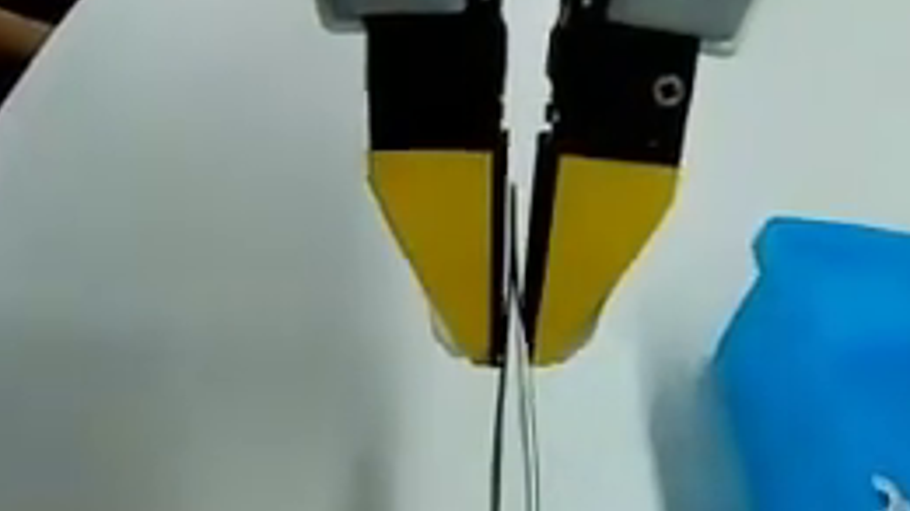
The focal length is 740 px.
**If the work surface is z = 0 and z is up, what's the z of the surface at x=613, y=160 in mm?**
It's 105 millimetres up.

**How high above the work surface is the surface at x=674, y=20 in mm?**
It's 127 millimetres up.

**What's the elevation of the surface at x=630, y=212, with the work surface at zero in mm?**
It's 97 millimetres up.

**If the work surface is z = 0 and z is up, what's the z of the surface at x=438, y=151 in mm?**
Its height is 101 millimetres.

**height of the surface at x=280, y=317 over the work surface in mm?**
It's 0 millimetres up.

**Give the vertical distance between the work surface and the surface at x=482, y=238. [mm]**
It's 87 millimetres up.

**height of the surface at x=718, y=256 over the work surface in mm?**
Its height is 0 millimetres.

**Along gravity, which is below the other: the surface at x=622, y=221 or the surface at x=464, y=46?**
It's the surface at x=622, y=221.

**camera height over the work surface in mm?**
The camera is at 179 millimetres.

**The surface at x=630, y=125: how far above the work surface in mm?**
It's 110 millimetres up.

